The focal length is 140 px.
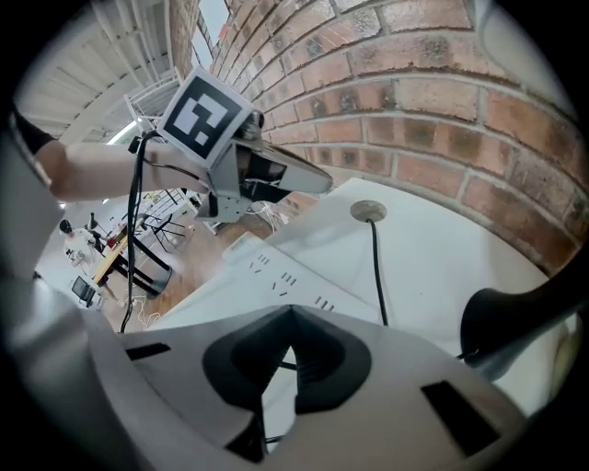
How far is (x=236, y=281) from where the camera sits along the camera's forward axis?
17.5 centimetres

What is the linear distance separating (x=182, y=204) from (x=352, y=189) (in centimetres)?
384.4

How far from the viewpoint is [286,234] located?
21.9 centimetres

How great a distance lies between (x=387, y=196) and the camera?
21.2 centimetres

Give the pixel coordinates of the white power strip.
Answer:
(276,277)

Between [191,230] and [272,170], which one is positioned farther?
[191,230]

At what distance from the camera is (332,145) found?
0.28 m

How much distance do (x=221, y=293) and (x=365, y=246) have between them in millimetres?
202

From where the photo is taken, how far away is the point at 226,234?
1627mm

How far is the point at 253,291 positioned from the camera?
157 millimetres

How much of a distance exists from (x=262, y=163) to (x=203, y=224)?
7.808ft

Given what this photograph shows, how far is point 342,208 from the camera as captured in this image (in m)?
0.22

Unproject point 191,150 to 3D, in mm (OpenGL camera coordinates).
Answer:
(-80, 66, -85)

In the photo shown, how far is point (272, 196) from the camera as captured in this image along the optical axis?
19.4 cm

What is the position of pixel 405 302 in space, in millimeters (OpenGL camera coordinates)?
(108, -66, -103)

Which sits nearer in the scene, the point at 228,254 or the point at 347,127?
the point at 228,254

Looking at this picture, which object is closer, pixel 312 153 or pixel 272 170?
pixel 272 170

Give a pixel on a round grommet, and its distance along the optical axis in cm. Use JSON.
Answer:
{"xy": [368, 212], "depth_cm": 21.0}

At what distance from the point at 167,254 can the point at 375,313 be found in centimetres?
274.2
